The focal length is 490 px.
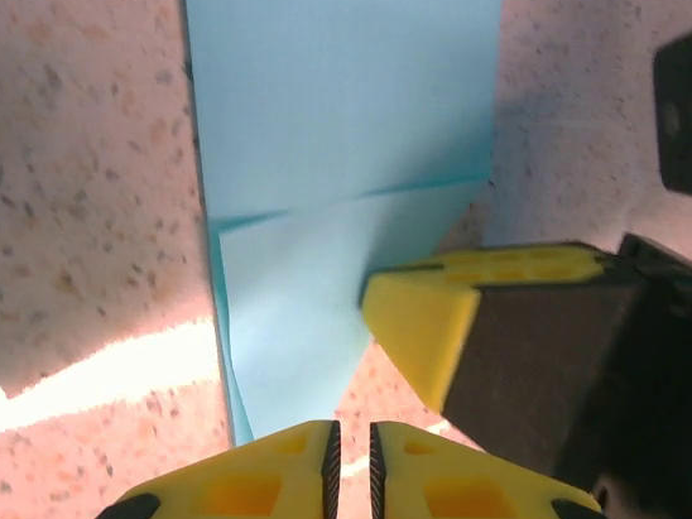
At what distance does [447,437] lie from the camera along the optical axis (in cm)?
19.7

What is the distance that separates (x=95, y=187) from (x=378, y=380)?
10.5cm

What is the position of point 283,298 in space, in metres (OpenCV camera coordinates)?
(-0.017, 0.011, 0.135)

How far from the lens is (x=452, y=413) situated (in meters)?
0.125

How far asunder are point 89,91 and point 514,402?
11.6 cm

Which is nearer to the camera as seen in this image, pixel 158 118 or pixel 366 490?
pixel 158 118

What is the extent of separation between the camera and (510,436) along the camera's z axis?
122 millimetres

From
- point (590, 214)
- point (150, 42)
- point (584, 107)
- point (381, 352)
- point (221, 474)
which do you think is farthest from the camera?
point (590, 214)

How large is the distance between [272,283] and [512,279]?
6.2 centimetres

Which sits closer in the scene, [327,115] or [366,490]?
[327,115]

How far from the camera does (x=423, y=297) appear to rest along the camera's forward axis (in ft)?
0.420

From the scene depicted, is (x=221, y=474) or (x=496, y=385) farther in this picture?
(x=496, y=385)

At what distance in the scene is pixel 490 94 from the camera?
162 mm

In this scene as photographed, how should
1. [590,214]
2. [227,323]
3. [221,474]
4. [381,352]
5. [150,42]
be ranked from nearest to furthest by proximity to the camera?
[221,474]
[150,42]
[227,323]
[381,352]
[590,214]

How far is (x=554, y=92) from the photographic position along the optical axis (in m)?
0.182

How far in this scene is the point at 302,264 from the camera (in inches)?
5.33

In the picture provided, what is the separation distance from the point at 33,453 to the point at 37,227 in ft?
0.166

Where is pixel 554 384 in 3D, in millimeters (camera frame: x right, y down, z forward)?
(50, 30, 116)

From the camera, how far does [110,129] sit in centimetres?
10.0

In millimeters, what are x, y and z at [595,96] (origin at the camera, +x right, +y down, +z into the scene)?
(101, -66, 197)

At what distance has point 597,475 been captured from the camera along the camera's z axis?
124mm

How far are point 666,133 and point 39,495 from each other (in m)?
0.184

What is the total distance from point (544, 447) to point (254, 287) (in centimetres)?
8.3
